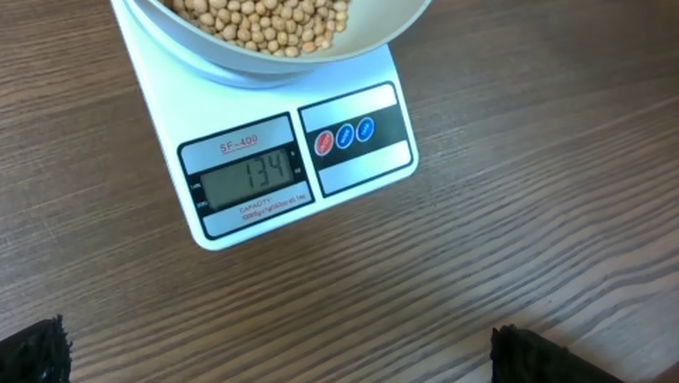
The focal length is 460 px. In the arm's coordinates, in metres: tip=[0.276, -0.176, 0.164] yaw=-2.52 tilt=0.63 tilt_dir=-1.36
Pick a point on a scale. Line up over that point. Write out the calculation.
Scale: pixel (283, 144)
Where the gripper would land: (205, 277)
Gap right in the image ≈ 0.040 m
Gap up in the image ≈ 0.076 m
Image right, in the arm's axes = (cos(yaw), sin(yaw)) = (cos(-2.52), sin(-2.52)) = (-0.813, -0.582)
Image up, in the arm's axes = (-sin(yaw), cos(yaw)) = (0.582, -0.813)
Move = gap right · image right + gap up · image up = 0.040 · (-0.813, -0.582) + 0.076 · (0.582, -0.813) = (0.012, -0.085) m
New position = tip + move = (0.276, -0.176) + (0.012, -0.085) = (0.288, -0.261) m
Distance to move = √(0.012² + (-0.085)²) = 0.086 m
Lined up already (within 0.02 m)? 0.086 ≥ 0.02, so no
